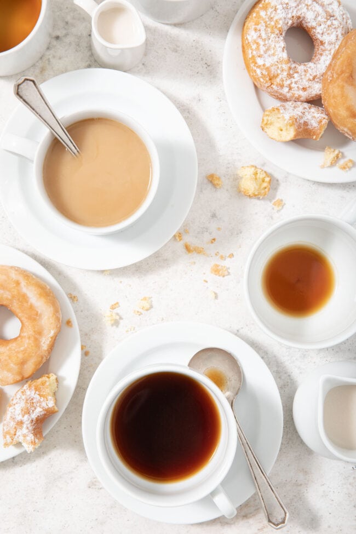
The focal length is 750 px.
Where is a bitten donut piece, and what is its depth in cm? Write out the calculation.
Location: (294, 121)
Opposite edges: (260, 123), (328, 120)
Size in the image = √((328 - 260)² + (123 - 120)²) = 68 px
Physical size ≈ 5.0 cm
Depth = focal length · physical size / size in the image = 750 · 5.0 / 68 = 55.1 cm
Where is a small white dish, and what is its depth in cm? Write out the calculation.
Location: (181, 353)
Opposite edges: (115, 348), (268, 471)
Size in the image = √((268 - 115)² + (471 - 348)²) = 196 px
Physical size ≈ 14.5 cm
Depth = focal length · physical size / size in the image = 750 · 14.5 / 196 = 55.5 cm
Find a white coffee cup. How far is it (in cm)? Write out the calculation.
Location: (184, 486)
Opposite edges: (102, 407), (235, 510)
Size in the image = √((235 - 102)² + (510 - 407)²) = 168 px
Physical size ≈ 11.4 cm
Depth = focal length · physical size / size in the image = 750 · 11.4 / 168 = 50.9 cm
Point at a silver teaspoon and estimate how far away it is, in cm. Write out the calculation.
Location: (230, 389)
Opposite edges: (211, 348), (281, 527)
Size in the image = √((281 - 211)² + (527 - 348)²) = 192 px
Physical size ≈ 14.2 cm
Depth = focal length · physical size / size in the image = 750 · 14.2 / 192 = 55.5 cm
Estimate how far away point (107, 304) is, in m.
0.589
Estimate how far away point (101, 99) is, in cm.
55.6
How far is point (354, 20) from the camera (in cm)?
56.9
